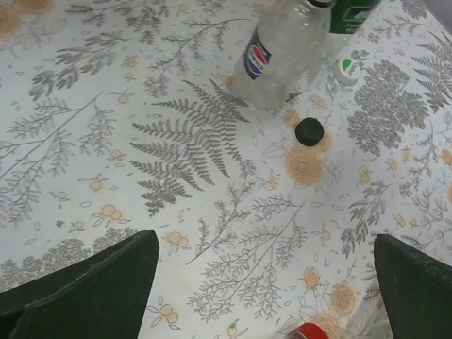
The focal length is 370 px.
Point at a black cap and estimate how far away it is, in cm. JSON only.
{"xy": [309, 129], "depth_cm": 39.7}
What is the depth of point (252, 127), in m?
0.384
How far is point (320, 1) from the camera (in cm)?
27.4
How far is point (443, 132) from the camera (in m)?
0.489
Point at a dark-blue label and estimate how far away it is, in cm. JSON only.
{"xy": [258, 56], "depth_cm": 32.2}
